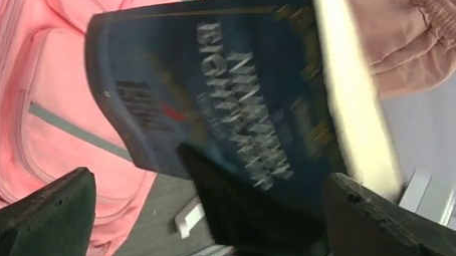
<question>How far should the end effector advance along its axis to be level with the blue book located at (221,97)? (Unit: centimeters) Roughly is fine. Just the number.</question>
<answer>9</answer>
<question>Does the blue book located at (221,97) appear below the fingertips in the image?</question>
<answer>no</answer>
